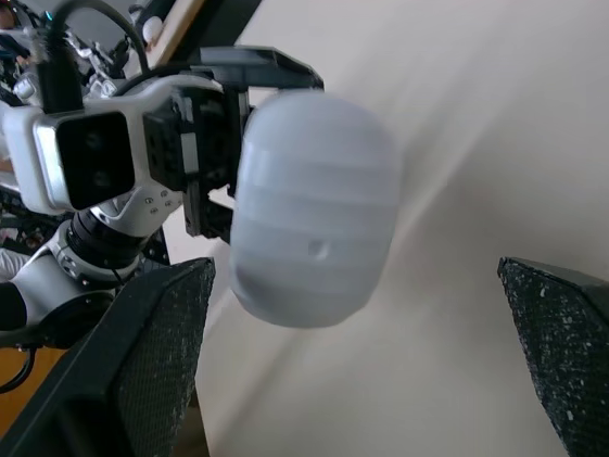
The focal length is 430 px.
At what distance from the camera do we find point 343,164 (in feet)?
0.35

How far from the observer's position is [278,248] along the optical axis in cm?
10.7

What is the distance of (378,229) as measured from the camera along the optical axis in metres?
0.11

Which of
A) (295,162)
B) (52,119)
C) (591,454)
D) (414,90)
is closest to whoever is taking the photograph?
(591,454)

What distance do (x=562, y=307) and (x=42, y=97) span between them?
8.12 inches

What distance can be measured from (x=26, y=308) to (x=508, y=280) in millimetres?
384

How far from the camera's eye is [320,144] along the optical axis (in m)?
0.11

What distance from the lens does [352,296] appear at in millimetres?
112

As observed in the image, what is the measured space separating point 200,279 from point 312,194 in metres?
0.03

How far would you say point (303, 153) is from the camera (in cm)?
10.5

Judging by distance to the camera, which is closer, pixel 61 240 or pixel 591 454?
pixel 591 454

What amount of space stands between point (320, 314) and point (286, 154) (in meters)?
0.04

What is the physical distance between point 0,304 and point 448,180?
35.8 cm

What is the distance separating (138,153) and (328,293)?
14.2cm

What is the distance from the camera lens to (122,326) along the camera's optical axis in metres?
0.06

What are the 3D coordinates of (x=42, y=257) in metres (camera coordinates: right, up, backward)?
(-0.227, -0.025, -0.365)

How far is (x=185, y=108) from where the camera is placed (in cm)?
19.1

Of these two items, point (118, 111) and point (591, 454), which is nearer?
point (591, 454)

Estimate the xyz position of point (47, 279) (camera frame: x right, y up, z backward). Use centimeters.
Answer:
(-21.7, -4.3, -35.6)

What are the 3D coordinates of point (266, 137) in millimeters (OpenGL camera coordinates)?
(-10, 23, -107)

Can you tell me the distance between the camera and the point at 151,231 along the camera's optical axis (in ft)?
1.10

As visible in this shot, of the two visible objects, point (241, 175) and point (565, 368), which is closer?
point (565, 368)

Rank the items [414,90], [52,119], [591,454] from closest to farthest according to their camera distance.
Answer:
[591,454], [52,119], [414,90]
